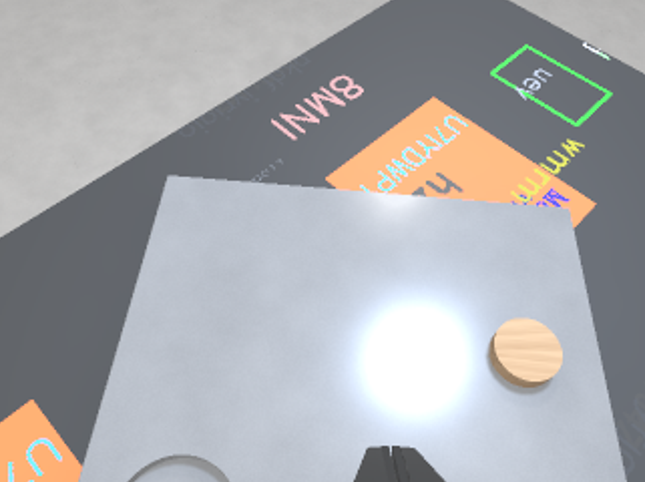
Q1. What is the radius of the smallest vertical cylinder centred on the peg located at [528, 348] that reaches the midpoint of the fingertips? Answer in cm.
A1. 6.9

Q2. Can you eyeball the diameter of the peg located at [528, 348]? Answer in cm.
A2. 2.4

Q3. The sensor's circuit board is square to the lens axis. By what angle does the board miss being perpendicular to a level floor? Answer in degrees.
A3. 57

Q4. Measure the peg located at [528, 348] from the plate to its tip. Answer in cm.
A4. 0.7

